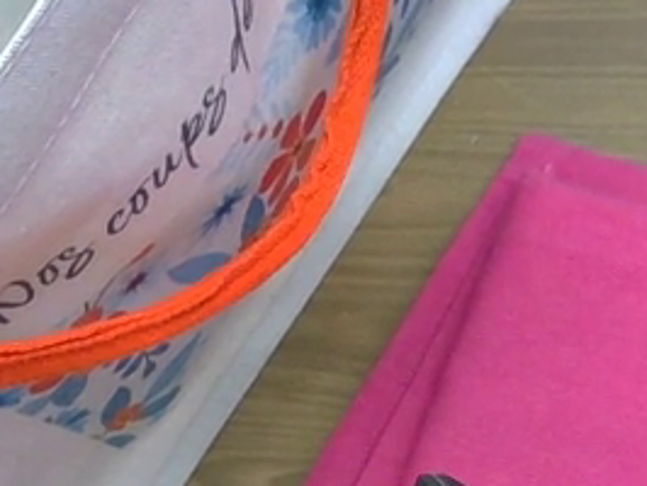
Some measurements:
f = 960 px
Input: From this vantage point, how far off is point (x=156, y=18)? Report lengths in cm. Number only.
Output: 22.1
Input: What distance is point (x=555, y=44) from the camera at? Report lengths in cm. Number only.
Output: 44.6
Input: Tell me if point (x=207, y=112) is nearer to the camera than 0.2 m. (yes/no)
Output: no
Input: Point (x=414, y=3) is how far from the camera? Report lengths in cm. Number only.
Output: 39.7
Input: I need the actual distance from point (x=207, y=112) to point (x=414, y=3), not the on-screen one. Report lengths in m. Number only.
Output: 0.162
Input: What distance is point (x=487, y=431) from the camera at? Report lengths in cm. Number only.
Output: 34.6
